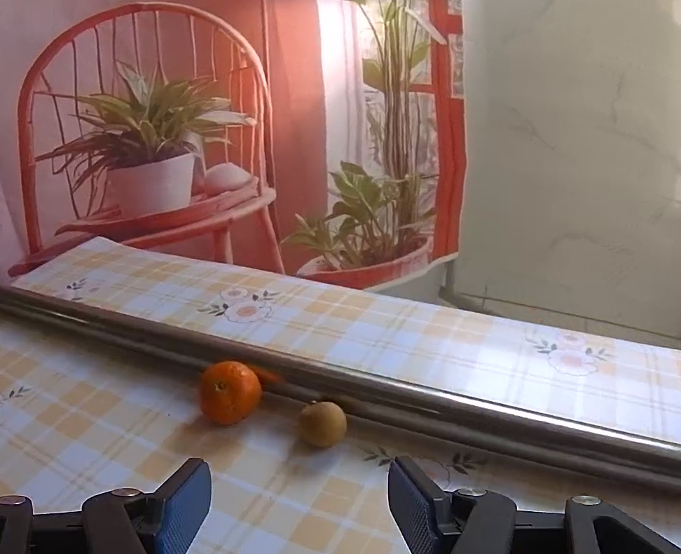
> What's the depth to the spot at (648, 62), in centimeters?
Around 101.5 centimeters.
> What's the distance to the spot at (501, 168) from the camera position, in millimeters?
Around 1253 millimeters.
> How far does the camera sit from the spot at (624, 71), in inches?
About 41.3 inches from the camera.
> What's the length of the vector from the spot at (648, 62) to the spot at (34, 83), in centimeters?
It comes to 124.2 centimeters.
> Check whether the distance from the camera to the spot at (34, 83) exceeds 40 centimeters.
yes
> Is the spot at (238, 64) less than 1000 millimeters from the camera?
yes
